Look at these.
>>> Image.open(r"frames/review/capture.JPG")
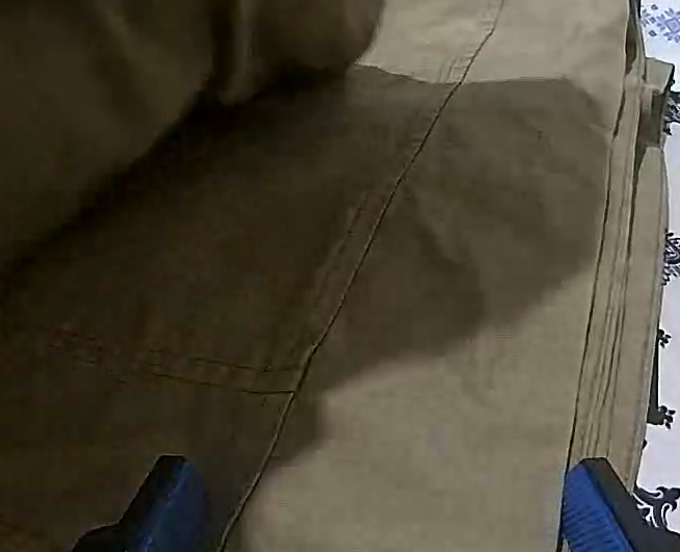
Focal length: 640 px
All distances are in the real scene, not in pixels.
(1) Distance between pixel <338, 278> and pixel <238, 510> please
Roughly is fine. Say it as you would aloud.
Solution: Six centimetres.
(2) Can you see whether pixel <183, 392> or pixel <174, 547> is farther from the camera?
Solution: Pixel <183, 392>.
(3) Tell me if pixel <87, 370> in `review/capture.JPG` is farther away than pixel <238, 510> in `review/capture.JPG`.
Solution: Yes.
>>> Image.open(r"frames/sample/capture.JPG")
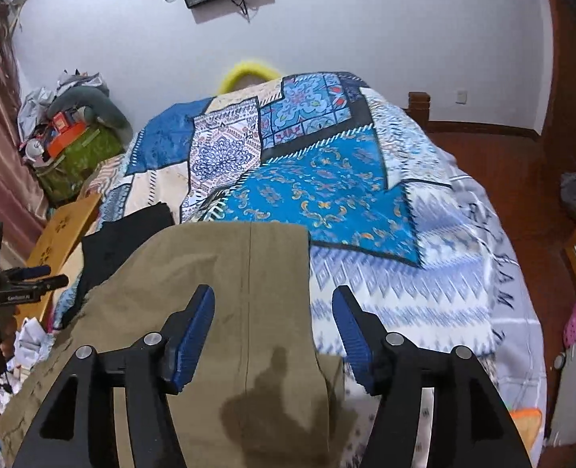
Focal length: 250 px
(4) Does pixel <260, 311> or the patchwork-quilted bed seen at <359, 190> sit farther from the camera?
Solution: The patchwork-quilted bed seen at <359, 190>.
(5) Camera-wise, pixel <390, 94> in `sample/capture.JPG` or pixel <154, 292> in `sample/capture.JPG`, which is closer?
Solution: Pixel <154, 292> in `sample/capture.JPG`.
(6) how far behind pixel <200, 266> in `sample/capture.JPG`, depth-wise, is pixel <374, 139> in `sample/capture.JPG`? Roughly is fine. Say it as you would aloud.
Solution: Thirteen centimetres.
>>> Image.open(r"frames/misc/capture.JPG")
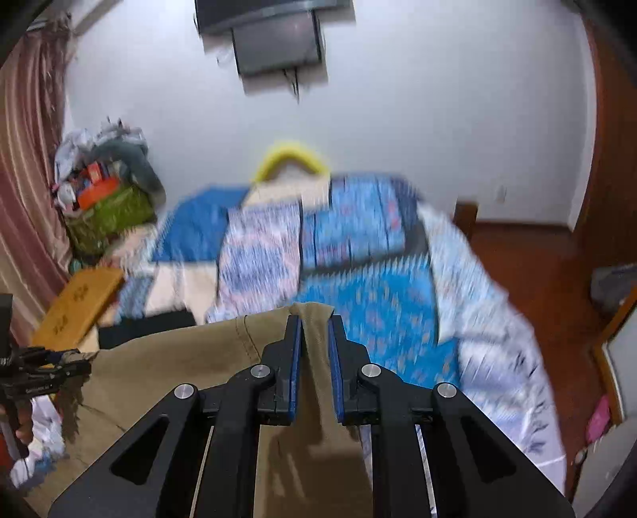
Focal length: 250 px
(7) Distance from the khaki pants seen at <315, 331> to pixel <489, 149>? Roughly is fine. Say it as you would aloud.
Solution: One hundred forty-nine centimetres.
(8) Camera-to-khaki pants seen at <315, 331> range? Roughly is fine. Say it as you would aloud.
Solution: Thirteen centimetres.
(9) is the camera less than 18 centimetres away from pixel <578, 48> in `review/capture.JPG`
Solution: No.
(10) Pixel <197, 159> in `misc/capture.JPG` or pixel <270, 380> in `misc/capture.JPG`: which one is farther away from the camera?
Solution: Pixel <197, 159> in `misc/capture.JPG`.
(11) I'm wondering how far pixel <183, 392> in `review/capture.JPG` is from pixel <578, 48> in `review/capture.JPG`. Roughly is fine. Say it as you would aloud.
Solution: Nineteen centimetres.
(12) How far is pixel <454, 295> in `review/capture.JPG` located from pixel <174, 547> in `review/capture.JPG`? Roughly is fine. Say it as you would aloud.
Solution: Eight centimetres.
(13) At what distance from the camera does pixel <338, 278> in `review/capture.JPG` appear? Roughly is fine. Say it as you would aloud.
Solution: Fourteen centimetres.
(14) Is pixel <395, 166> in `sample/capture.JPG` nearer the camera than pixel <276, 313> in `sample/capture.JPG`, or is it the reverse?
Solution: Pixel <276, 313> in `sample/capture.JPG`.
